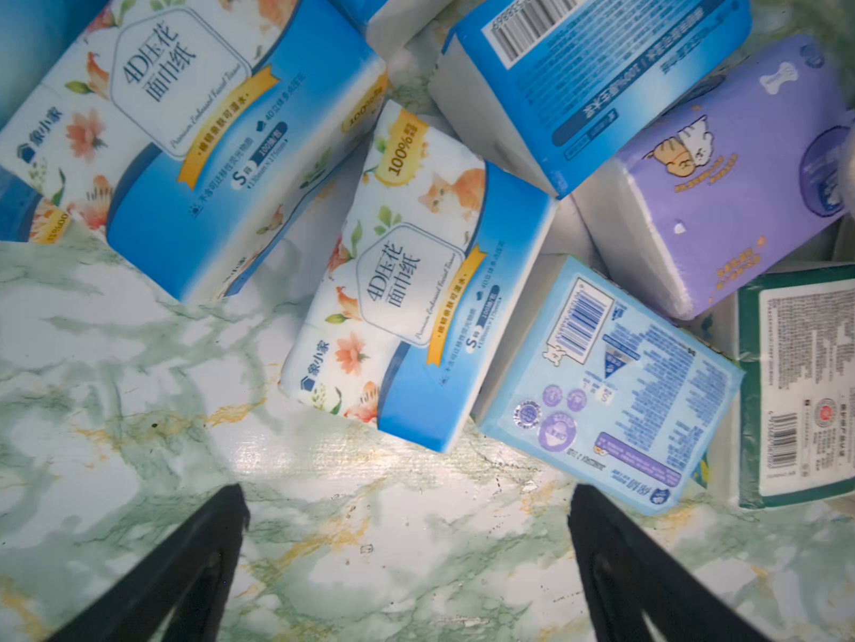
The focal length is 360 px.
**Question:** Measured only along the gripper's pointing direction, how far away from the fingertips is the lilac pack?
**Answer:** 12.8 cm.

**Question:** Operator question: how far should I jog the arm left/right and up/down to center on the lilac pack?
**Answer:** Right 16.4 cm, then up 5.2 cm.

